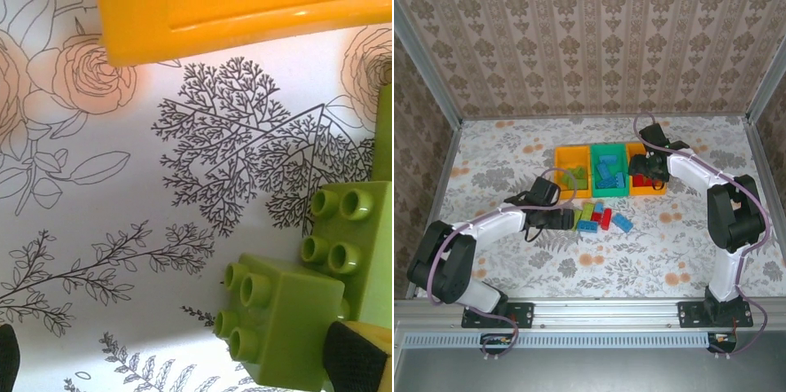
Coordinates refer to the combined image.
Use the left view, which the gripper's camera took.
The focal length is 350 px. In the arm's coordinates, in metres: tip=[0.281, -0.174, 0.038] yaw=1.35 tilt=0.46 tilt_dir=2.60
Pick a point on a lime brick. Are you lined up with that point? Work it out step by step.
Lime brick: at (280, 323)
Spot straight below the gripper: (158, 312)
Gap right in the image ≈ 0.030 m
Gap up in the image ≈ 0.004 m
Image right, in the arm's axes = (cos(yaw), sin(yaw)) = (cos(1.35), sin(1.35)) = (0.219, 0.976)
Image up, in the arm's axes = (-sin(yaw), cos(yaw)) = (-0.976, 0.219)
Move = gap right · image right + gap up · image up = 0.030 · (0.219, 0.976) + 0.004 · (-0.976, 0.219) = (0.003, 0.030) m
Target = tip + move = (0.281, -0.174) + (0.003, 0.030) = (0.284, -0.144) m
Distance to move = √(0.003² + 0.030²) = 0.030 m
Lined up (within 0.02 m)? 0.030 ≥ 0.02, so no
